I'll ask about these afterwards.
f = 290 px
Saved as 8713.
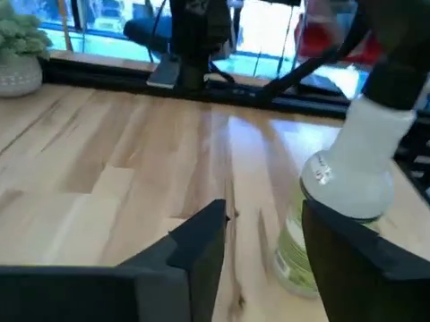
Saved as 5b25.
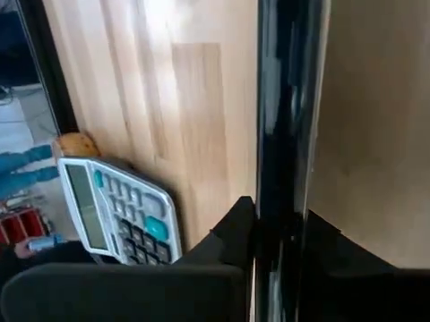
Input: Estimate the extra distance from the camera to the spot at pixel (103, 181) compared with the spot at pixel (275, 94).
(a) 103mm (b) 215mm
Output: b
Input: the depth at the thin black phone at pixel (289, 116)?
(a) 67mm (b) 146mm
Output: a
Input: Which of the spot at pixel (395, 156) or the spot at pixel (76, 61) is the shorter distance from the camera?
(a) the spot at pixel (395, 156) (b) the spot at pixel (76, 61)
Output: a
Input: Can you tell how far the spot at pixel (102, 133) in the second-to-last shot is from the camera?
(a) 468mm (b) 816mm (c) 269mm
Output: a
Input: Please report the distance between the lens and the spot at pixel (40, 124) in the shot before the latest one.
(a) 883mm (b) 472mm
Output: b
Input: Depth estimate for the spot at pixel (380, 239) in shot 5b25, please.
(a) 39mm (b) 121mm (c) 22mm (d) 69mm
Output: b
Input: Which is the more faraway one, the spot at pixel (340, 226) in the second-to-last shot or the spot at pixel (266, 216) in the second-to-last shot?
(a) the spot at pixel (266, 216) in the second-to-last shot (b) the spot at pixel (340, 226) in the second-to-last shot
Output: a
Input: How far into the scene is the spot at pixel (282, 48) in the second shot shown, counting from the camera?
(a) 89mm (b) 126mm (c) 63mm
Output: c
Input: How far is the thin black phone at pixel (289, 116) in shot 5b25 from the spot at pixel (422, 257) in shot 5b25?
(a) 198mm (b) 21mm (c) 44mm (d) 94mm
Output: d
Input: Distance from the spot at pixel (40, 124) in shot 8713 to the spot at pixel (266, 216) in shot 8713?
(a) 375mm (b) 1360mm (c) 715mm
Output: a
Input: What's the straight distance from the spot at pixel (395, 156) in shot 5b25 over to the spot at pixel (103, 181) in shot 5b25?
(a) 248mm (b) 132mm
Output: a
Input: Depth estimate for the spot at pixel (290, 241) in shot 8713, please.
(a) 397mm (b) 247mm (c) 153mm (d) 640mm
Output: b
